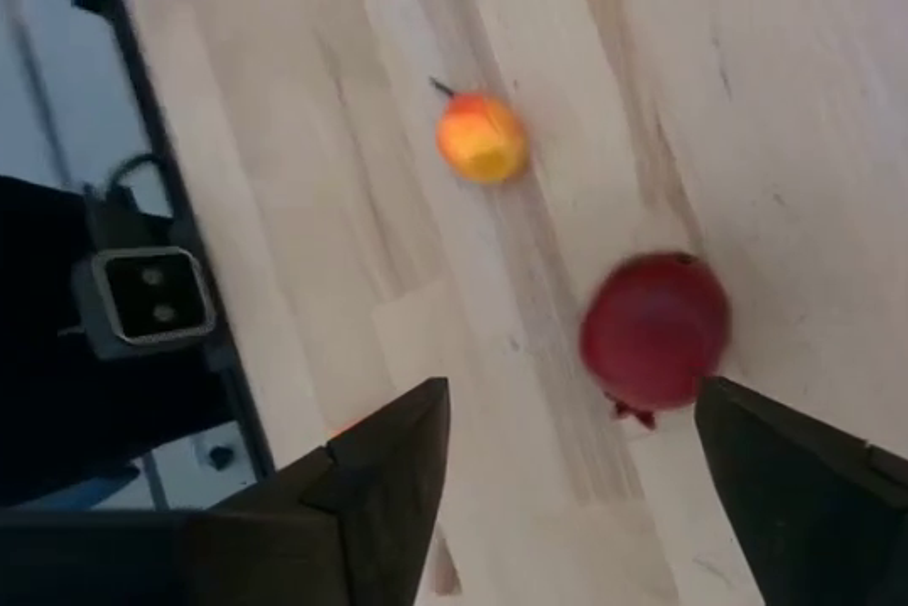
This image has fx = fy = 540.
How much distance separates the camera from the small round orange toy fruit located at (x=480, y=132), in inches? 7.0 inches
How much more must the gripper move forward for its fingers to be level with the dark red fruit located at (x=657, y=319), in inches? 1.6 inches
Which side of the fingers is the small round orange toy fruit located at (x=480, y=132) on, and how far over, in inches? Left 0.9 inches
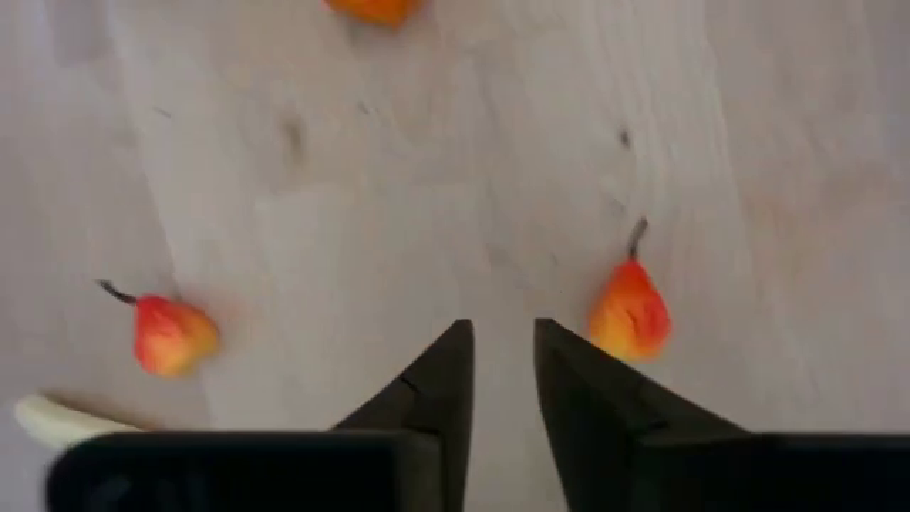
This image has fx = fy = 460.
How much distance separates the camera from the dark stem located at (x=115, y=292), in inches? 8.4 inches
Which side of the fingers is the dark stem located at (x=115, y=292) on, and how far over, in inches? Left 6.7 inches
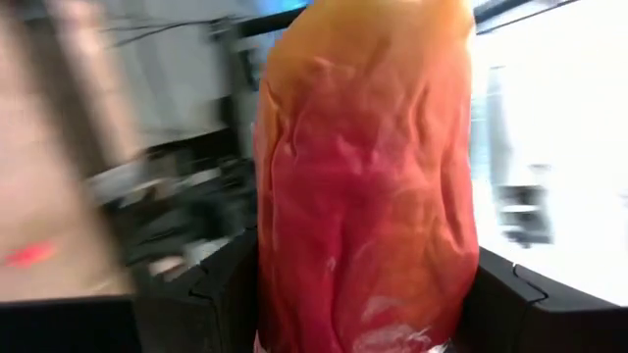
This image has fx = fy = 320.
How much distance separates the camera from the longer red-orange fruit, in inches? 2.4 inches
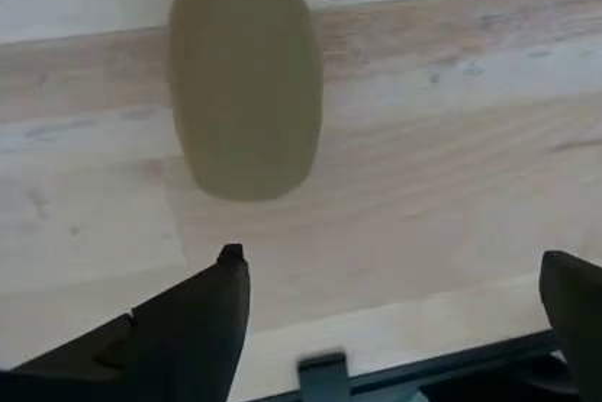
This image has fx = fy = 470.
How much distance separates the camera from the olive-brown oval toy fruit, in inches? 6.6 inches
